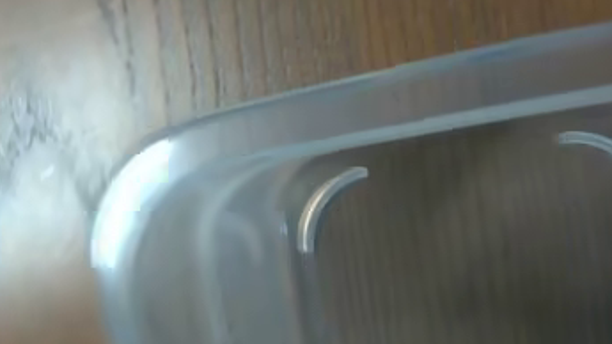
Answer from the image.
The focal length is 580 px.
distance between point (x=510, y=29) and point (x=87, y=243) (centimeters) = 15
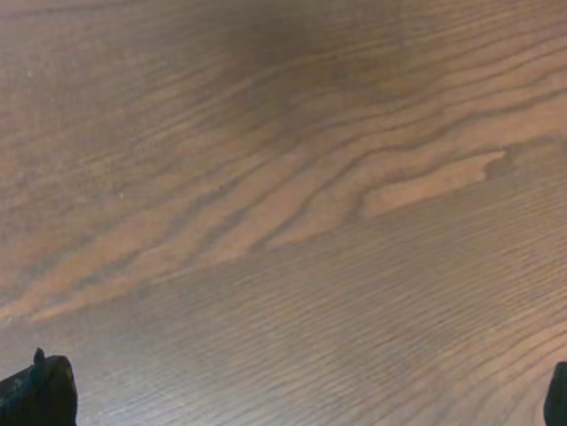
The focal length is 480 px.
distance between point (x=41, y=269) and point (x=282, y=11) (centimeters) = 24
